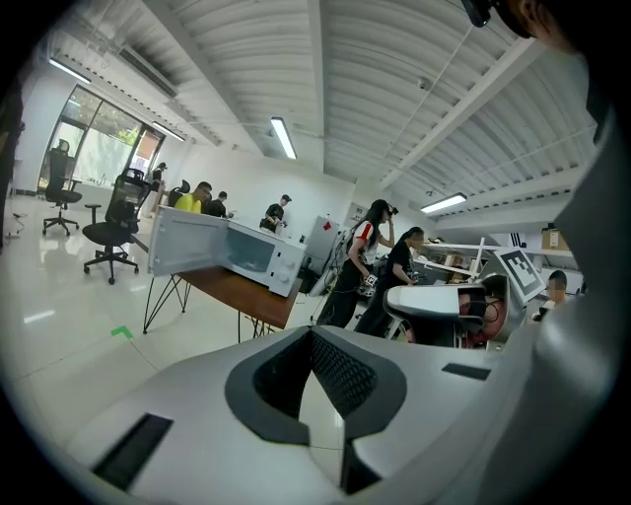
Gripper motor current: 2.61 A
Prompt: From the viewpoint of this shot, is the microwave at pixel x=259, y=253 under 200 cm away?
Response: Yes.

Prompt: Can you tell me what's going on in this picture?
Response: A fisheye view shows a bright white workshop where several people stand or work around equipment, with an open-doored white appliance on a brown table.

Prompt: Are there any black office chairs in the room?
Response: Yes, on the left.

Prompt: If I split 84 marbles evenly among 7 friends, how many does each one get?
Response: Each friend gets 12 marbles.

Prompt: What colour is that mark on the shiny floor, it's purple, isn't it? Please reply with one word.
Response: Green

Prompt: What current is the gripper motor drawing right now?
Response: The gripper motor is drawing 2.61 A.

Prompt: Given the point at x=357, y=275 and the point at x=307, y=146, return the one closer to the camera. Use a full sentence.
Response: The point at x=357, y=275 and the point at x=307, y=146 differ in depth, and the closer of them is the point at x=357, y=275.

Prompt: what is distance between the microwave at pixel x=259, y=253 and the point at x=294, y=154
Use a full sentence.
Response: The estimated distance from the point at x=294, y=154 to the microwave at pixel x=259, y=253 is 283 cm.

